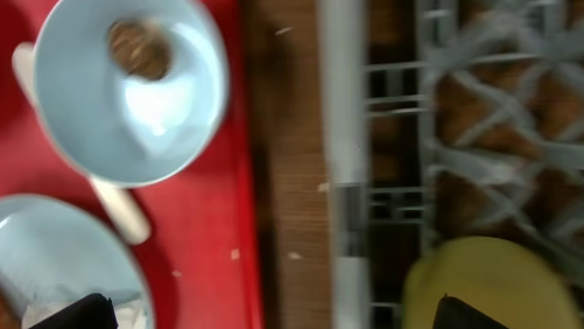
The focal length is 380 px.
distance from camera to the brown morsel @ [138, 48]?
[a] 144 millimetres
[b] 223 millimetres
[b]
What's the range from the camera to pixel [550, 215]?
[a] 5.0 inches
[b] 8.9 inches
[b]
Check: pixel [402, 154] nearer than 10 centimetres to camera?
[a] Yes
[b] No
[b]
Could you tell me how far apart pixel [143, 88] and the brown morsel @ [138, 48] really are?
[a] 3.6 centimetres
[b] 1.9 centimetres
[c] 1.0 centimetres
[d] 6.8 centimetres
[a]
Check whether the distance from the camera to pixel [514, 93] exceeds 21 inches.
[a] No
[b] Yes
[a]
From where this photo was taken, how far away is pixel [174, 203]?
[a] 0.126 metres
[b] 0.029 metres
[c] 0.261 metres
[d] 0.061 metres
[c]
